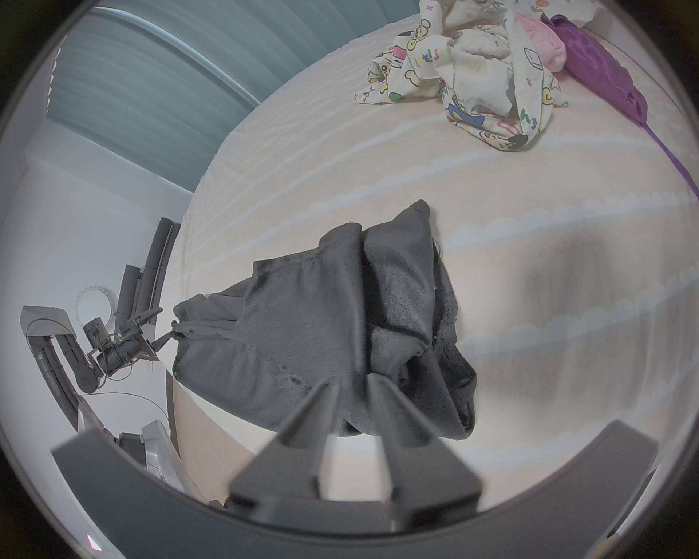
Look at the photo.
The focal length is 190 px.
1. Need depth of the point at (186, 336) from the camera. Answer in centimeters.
34.2
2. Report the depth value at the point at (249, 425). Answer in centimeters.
18.2
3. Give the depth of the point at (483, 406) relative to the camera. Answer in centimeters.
9.0
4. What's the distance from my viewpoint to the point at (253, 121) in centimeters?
67.7
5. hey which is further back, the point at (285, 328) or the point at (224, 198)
point at (224, 198)
